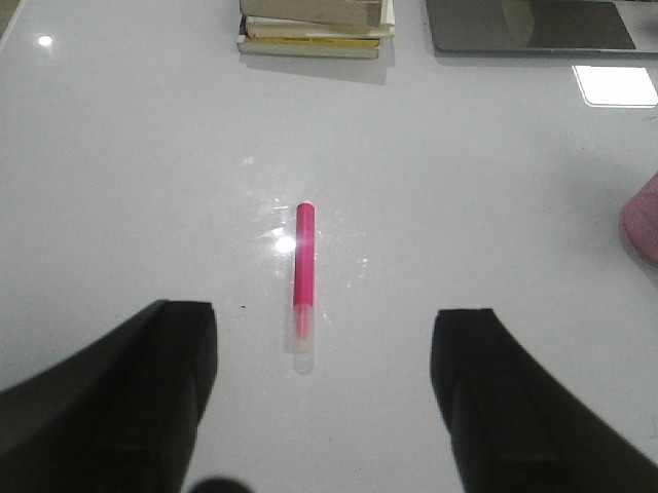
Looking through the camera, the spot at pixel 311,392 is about 36.1 cm away.
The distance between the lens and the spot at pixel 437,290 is 40.7 cm.
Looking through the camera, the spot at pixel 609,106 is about 51.9 cm away.
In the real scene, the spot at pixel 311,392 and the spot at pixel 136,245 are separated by 18.9 cm, point to point.
